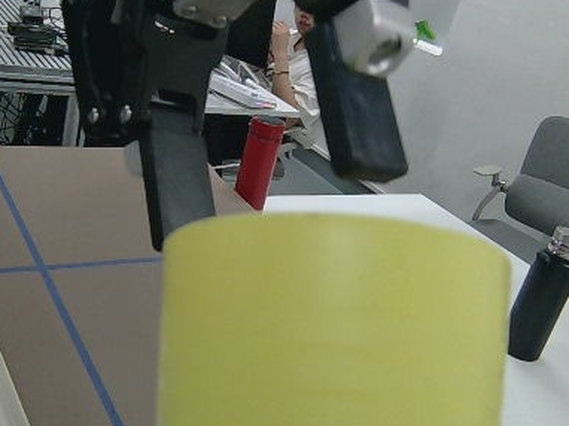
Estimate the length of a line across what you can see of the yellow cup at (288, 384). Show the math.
True size: about 5.8 cm
Opposite edges: (159, 381), (500, 391)
Size in the image = sqrt((500 - 159)^2 + (391 - 381)^2) = 341 px
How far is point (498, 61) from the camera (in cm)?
294.2
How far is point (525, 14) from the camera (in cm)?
283.0
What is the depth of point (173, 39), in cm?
26.1
